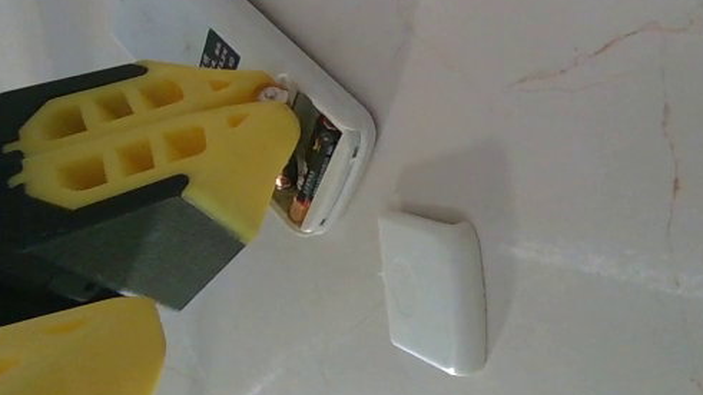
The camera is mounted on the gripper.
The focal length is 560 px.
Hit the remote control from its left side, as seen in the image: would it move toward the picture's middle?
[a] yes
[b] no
[a]
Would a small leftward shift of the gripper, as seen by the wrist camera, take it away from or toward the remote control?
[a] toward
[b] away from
[a]
